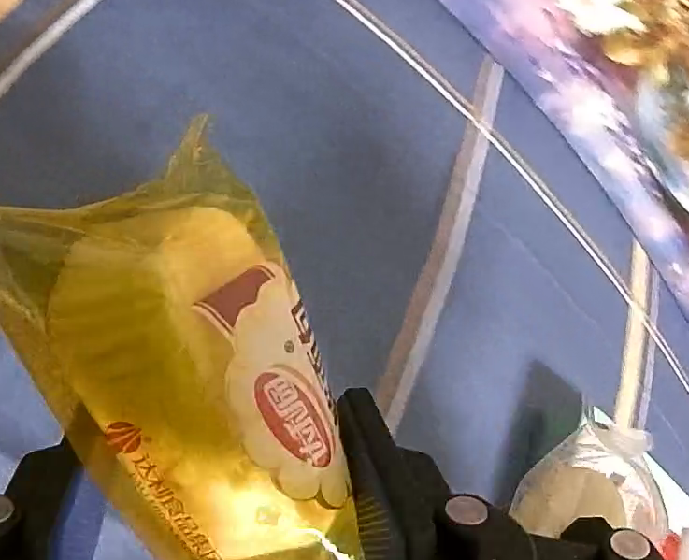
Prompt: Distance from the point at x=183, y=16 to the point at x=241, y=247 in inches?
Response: About 6.6 inches

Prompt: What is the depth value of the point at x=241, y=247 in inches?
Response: About 3.8 inches

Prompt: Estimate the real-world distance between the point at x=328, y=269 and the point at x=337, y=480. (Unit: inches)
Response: About 5.5 inches

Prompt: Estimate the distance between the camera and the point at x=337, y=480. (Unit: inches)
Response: About 3.9 inches

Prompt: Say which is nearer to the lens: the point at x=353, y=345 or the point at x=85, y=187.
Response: The point at x=85, y=187

